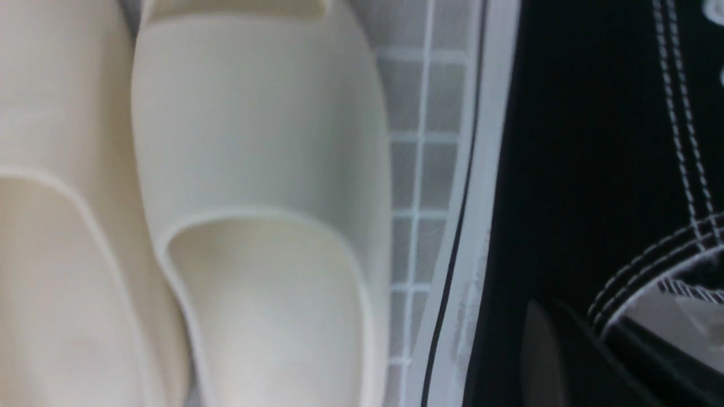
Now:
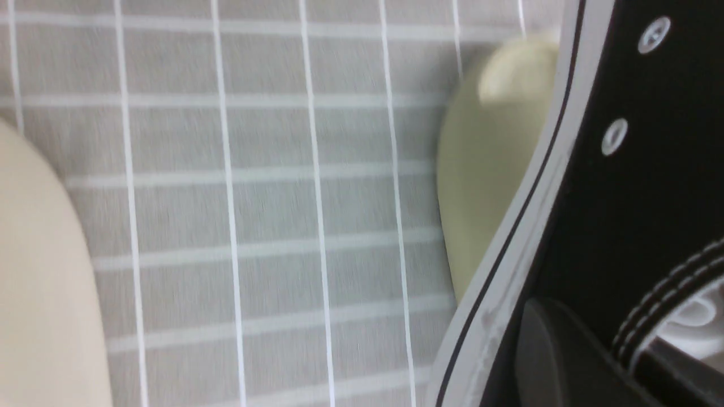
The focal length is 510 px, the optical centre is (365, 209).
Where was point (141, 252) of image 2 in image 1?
[427, 138]
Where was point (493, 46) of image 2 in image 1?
out of view
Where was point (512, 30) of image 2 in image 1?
out of view
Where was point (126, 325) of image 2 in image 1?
[407, 206]
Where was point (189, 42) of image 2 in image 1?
out of view
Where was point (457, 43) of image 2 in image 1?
out of view
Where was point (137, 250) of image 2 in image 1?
[423, 136]
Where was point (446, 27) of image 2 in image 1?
out of view
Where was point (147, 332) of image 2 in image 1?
[424, 215]
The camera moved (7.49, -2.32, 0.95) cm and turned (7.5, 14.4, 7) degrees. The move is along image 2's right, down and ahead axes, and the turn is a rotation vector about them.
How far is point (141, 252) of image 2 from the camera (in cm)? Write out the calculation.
Same point in image 1: (427, 138)
Lens distortion: small
Without the rotation = (427, 138) rotated by (-7.5, -14.4, -7) degrees = (293, 206)
Parallax in x = 293 − 141 = 152 px
Pixels from centre = 293 − 365 = -72 px
Depth = (focal length × move right − pixels from centre × move ahead) ÷ parallax = (510 × 7.49 − (-72) × 0.95) ÷ 152 = (3819.9 − (-68.4)) ÷ 152 = 3888.3 ÷ 152 = 25.6 cm
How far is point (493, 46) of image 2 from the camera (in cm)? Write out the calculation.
Same point in image 1: out of view, so can't triangulate
Depth by eye ≈ 33.0 cm
